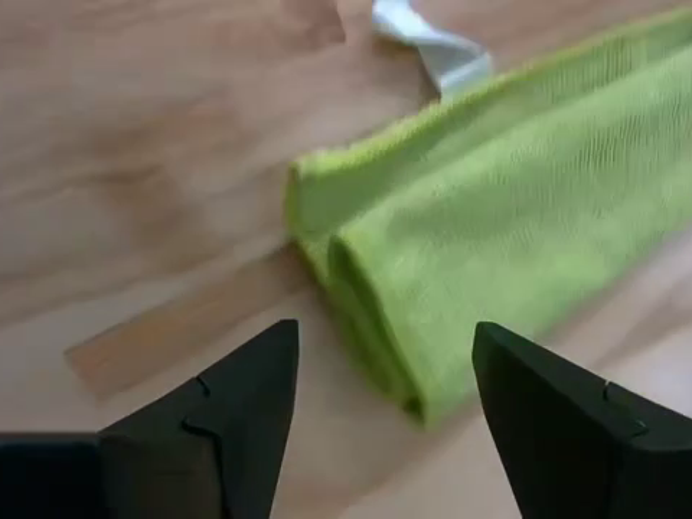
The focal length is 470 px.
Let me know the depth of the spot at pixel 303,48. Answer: 0.124 metres
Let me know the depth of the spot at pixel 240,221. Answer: 0.123 metres
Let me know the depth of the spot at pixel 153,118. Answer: 0.111 metres
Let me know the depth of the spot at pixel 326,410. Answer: 0.143 metres
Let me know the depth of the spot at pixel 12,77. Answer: 0.098 metres
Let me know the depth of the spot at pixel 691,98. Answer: 0.179 metres
